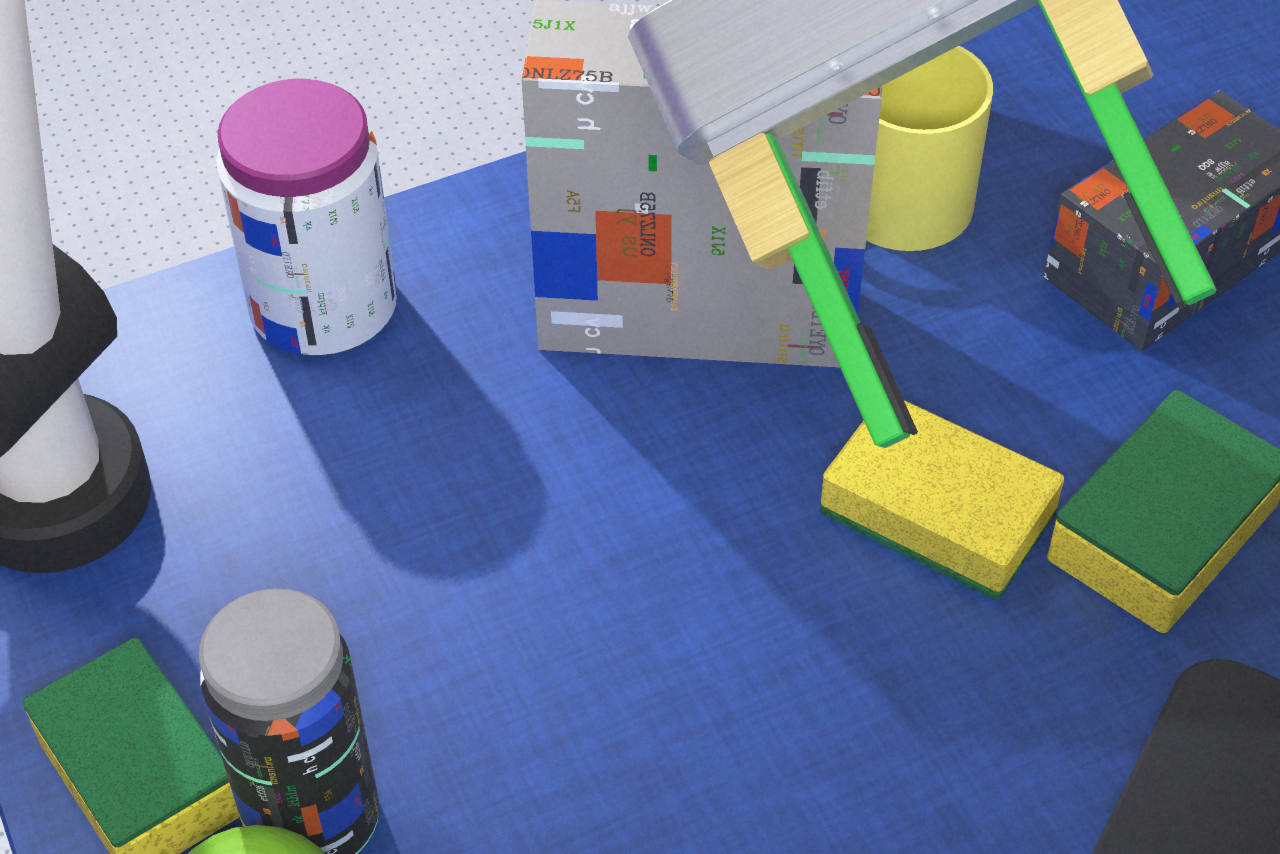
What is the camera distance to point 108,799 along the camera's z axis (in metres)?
0.918

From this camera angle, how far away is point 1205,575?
101.3 cm

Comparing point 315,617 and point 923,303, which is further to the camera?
point 923,303

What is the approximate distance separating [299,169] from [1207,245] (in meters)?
0.466

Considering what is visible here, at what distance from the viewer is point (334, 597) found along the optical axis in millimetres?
1031

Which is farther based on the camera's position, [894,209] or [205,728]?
[894,209]

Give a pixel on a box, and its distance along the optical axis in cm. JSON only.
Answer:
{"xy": [664, 215], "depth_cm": 104.7}

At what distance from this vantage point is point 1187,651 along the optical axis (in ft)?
3.312

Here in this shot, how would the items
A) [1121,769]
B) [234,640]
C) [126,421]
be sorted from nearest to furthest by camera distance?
[234,640], [1121,769], [126,421]

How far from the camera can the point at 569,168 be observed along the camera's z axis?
40.46 inches

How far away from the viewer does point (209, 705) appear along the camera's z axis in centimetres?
84.9

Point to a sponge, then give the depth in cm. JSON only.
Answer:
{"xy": [944, 500], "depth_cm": 102.8}

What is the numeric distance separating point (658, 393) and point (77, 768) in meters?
0.358

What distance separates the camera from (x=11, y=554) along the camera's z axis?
1027 mm

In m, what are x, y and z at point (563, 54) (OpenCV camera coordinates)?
(-0.036, -0.175, 0.997)

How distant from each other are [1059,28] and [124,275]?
1615mm

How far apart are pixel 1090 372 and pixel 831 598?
8.08 inches

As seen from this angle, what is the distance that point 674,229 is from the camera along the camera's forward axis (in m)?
1.054

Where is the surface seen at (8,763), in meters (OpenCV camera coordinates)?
(-0.290, 0.155, 0.973)
